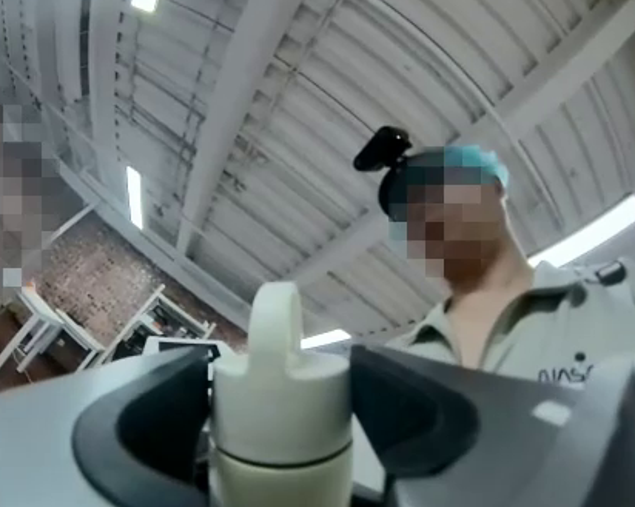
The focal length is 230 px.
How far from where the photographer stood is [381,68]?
1279 mm

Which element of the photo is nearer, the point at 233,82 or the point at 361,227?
the point at 233,82

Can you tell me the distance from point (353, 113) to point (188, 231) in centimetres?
236.6

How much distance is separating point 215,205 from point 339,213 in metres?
1.577

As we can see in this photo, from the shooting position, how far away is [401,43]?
3.706ft

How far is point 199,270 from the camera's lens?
10.965ft

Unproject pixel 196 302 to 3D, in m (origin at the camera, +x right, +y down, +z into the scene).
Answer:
(-1.992, 0.862, 3.513)

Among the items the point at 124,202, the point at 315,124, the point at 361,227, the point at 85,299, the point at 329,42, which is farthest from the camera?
the point at 124,202

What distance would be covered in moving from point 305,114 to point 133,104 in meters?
2.140

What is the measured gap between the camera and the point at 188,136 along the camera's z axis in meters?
2.028

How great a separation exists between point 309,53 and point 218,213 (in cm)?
213.2

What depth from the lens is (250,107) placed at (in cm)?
168.3

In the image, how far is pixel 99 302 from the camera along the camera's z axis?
2512 millimetres

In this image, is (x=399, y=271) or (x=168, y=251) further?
(x=168, y=251)

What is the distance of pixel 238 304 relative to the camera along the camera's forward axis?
368.8cm

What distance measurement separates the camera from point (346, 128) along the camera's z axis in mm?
1651

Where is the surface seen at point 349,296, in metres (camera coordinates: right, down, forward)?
(0.428, 0.578, 3.133)

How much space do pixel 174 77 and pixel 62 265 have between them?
10.715 feet

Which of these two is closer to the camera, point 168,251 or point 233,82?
point 233,82

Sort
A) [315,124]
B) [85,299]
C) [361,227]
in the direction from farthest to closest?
1. [85,299]
2. [361,227]
3. [315,124]

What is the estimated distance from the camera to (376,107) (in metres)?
1.478

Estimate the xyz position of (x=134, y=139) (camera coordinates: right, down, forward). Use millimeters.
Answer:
(-2343, -1490, 2231)

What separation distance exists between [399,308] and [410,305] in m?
0.163
